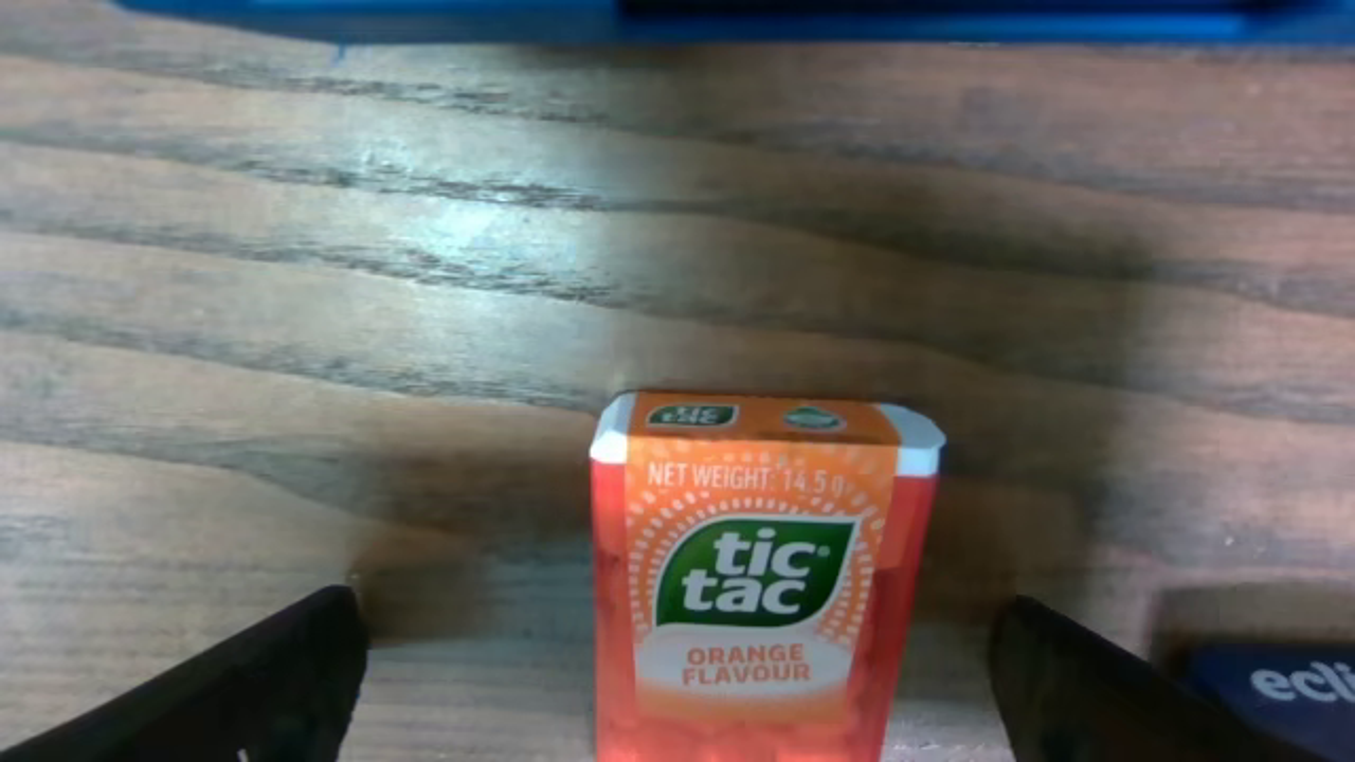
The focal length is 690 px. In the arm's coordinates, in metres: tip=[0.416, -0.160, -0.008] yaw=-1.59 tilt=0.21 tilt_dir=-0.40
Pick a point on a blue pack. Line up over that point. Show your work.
Blue pack: pixel (1277, 682)
Where the gripper would land: (664, 636)
Gap right in the picture ≈ 0.081 m
Gap up in the picture ≈ -0.001 m
Picture right, in the arm's axes = (cos(yaw), sin(yaw)) = (cos(-1.59), sin(-1.59)) = (-0.019, -1.000)
Picture up, in the arm's axes = (-sin(yaw), cos(yaw)) = (1.000, -0.019)
Move = gap right * picture right + gap up * picture up = 0.081 * (-0.019, -1.000) + (-0.001) * (1.000, -0.019) = (-0.003, -0.081) m
New position = tip + move = (0.416, -0.160) + (-0.003, -0.081) = (0.413, -0.241) m
Length of the move = sqrt((-0.003)^2 + (-0.081)^2) = 0.081 m
Already lined up (within 0.02 m)? 0.081 >= 0.02, so no
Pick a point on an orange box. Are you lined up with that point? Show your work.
Orange box: pixel (765, 572)
Where the gripper would land: (664, 636)
Gap right in the picture ≈ 0.012 m
Gap up in the picture ≈ 0.018 m
Picture right, in the arm's axes = (cos(yaw), sin(yaw)) = (cos(-1.59), sin(-1.59)) = (-0.019, -1.000)
Picture up, in the arm's axes = (-sin(yaw), cos(yaw)) = (1.000, -0.019)
Move = gap right * picture right + gap up * picture up = 0.012 * (-0.019, -1.000) + 0.018 * (1.000, -0.019) = (0.018, -0.012) m
New position = tip + move = (0.416, -0.160) + (0.018, -0.012) = (0.434, -0.172) m
Length of the move = sqrt(0.018^2 + (-0.012)^2) = 0.022 m
Lined up (within 0.02 m)? 0.022 >= 0.02, so no
